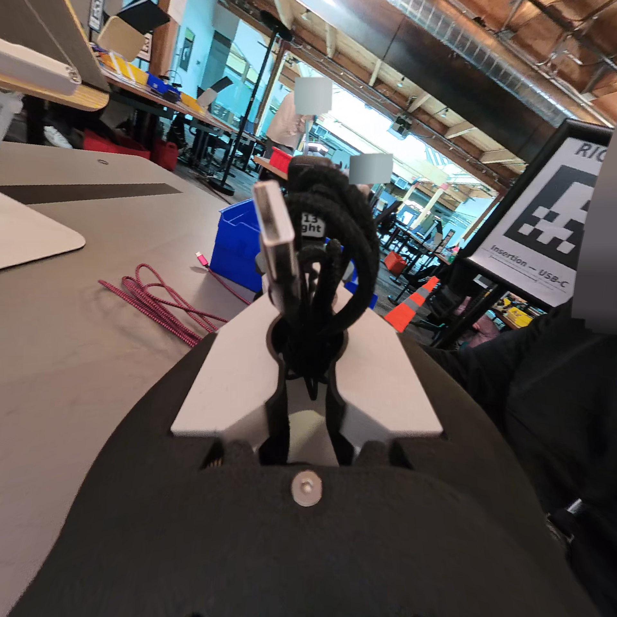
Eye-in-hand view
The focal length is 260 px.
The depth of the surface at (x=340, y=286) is 12 centimeters.
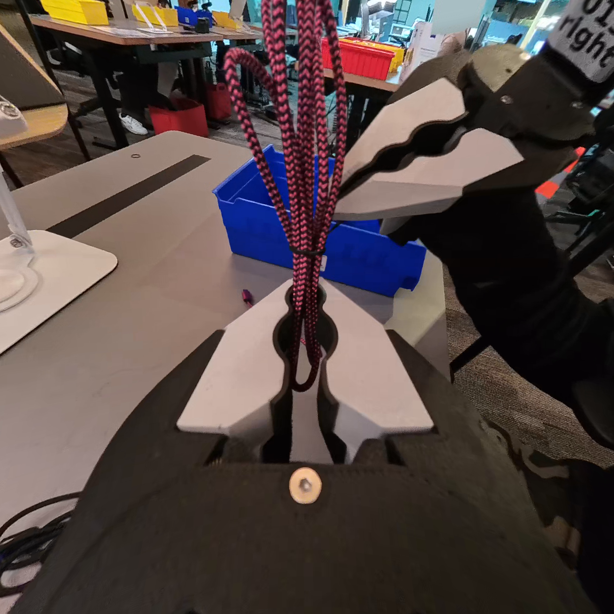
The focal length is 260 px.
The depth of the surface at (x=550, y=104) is 13 centimeters.
